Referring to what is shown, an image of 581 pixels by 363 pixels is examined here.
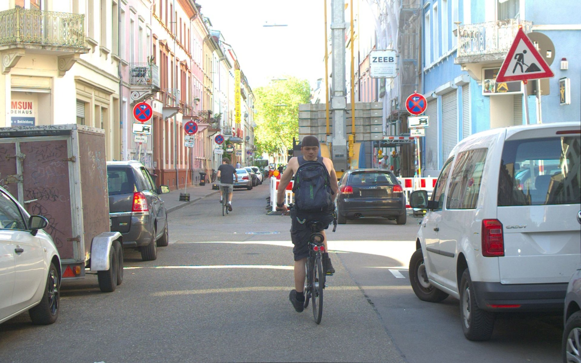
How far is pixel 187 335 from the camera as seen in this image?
363 inches

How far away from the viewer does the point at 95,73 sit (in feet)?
109

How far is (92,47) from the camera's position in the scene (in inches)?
1144

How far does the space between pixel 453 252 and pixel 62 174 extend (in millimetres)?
4546

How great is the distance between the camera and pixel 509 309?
821 centimetres

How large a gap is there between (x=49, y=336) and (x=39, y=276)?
2.06 ft

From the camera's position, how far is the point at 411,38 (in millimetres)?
41000

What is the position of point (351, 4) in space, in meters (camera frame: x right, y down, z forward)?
(2.26, -6.16, 37.14)

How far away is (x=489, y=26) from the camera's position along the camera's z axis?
2865cm

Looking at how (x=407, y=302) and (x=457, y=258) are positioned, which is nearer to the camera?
(x=457, y=258)

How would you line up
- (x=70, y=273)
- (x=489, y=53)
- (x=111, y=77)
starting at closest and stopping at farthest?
(x=70, y=273) < (x=489, y=53) < (x=111, y=77)

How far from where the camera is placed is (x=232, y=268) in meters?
14.9

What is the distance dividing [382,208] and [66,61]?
10.4m

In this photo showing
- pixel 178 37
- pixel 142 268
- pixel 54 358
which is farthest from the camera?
pixel 178 37

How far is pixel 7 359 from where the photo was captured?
27.2 ft

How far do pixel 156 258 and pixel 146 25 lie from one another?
29.1 metres

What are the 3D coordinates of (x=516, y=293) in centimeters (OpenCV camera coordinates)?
(181, 91, 822)

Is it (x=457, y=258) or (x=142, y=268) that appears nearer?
(x=457, y=258)

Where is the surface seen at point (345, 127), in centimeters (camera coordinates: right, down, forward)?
(203, -180, 3730)

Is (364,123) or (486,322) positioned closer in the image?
(486,322)

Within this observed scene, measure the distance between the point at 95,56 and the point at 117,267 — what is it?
72.4 ft

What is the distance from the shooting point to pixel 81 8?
3165 centimetres

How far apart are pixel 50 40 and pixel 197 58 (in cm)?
3989
